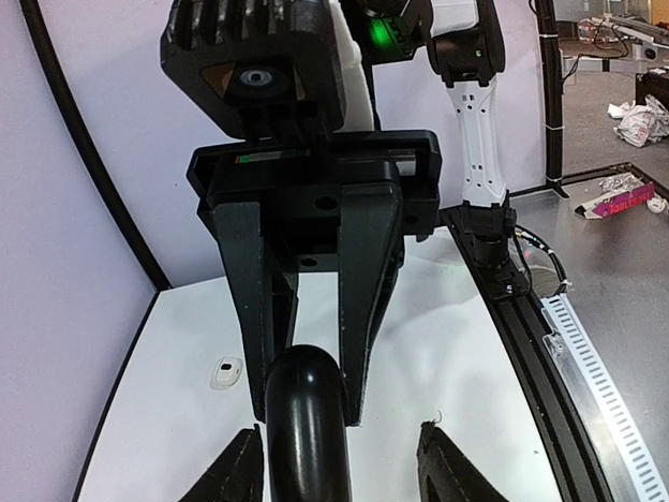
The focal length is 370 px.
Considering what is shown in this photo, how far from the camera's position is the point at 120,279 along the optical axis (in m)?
0.76

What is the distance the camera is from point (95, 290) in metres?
0.67

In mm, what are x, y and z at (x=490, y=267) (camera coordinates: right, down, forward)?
(272, 29, 604)

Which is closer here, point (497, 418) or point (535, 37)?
point (497, 418)

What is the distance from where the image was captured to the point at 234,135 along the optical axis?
0.332 ft

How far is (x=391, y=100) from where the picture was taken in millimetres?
682

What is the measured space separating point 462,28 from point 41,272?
0.77m

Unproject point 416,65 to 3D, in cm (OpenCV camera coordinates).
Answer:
(16.0, -35.7, 64.0)

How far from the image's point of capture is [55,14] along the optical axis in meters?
0.51

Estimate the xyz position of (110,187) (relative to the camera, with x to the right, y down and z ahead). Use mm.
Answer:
(-527, -151, 751)

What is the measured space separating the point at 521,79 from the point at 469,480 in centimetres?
79.1

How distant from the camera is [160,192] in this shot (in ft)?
2.55

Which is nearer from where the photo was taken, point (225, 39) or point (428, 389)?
point (225, 39)

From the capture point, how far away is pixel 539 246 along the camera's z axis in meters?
0.59

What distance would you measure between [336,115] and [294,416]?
83mm

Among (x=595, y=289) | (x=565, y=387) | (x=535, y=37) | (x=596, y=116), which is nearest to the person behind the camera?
(x=565, y=387)

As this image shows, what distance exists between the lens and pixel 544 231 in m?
0.65

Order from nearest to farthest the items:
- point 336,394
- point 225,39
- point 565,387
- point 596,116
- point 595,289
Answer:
point 225,39, point 336,394, point 565,387, point 595,289, point 596,116

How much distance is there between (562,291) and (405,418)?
33.0 centimetres

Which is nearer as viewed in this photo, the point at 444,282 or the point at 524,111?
the point at 444,282

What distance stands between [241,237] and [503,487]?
40.6cm

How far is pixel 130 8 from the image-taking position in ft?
1.77

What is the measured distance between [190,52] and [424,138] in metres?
0.10
